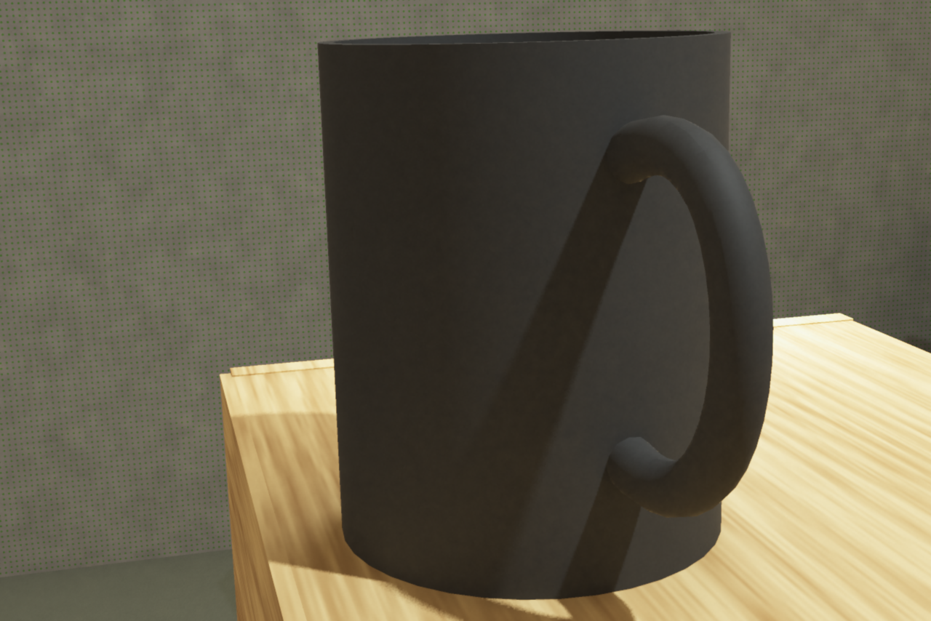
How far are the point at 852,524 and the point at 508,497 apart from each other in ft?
0.27

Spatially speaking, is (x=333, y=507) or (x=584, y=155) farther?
(x=333, y=507)

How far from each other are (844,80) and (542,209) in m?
2.93

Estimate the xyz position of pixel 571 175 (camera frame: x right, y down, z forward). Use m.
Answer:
(0.018, -0.023, 0.223)

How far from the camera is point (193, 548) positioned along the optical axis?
283.2 centimetres

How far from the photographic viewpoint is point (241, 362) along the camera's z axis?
2770mm

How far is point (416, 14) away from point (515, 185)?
2554 mm

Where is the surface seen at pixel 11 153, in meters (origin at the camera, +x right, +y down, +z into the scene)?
(-0.893, -0.310, 2.566)

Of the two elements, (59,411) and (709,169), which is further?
(59,411)

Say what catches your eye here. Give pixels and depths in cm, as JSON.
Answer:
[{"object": "mug", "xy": [540, 306], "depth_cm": 22.8}]

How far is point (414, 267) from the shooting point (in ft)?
0.76

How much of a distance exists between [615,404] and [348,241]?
0.06m

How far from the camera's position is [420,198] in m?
0.23

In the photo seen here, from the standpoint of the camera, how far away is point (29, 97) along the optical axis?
2553mm

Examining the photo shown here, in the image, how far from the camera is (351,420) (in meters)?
0.26

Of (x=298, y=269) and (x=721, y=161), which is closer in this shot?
(x=721, y=161)

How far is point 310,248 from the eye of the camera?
275.5 cm

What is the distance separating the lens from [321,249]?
108.73 inches
